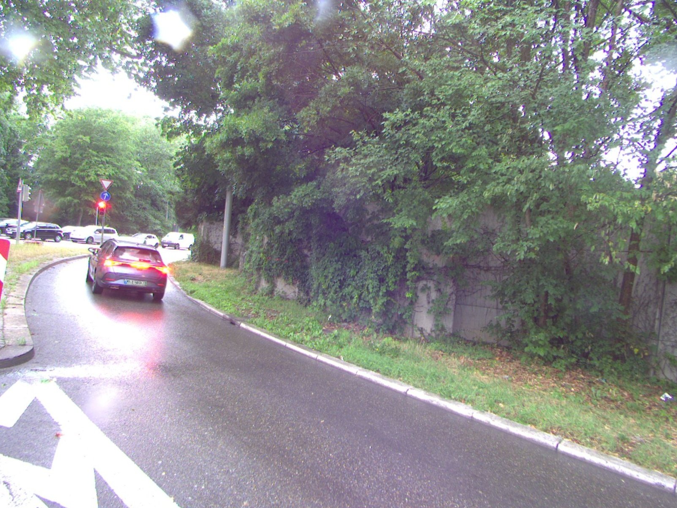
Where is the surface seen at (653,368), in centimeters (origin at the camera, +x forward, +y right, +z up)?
(733, 559, -196)

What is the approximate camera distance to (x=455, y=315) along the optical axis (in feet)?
31.0

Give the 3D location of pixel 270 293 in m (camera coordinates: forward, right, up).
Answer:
(13.82, -2.27, -1.25)

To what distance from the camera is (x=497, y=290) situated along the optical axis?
8.40 meters

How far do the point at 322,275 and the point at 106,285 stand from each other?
5.33m

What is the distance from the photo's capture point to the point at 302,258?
1341 centimetres

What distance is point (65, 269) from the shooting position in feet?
51.3

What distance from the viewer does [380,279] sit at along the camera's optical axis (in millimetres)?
9412

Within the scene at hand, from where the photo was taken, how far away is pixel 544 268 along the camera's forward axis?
6994 millimetres

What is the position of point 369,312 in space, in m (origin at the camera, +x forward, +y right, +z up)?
(9.82, 0.72, -1.33)

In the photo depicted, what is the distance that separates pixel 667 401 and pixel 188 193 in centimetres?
2706

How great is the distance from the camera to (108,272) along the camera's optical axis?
1030 centimetres

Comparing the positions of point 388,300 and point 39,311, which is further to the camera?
point 388,300

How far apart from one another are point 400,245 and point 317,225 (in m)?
2.37

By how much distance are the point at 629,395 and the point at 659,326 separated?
1970 millimetres

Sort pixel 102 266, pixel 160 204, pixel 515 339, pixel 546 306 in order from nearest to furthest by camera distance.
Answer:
1. pixel 546 306
2. pixel 515 339
3. pixel 102 266
4. pixel 160 204

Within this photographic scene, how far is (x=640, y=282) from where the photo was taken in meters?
7.87

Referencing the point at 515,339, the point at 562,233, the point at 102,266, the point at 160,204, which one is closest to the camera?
the point at 562,233

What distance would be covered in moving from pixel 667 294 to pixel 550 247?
2.41 metres

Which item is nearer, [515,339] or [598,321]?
[598,321]

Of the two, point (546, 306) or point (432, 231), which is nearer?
point (546, 306)

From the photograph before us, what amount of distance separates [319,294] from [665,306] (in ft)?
24.2

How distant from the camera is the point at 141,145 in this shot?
67.4m
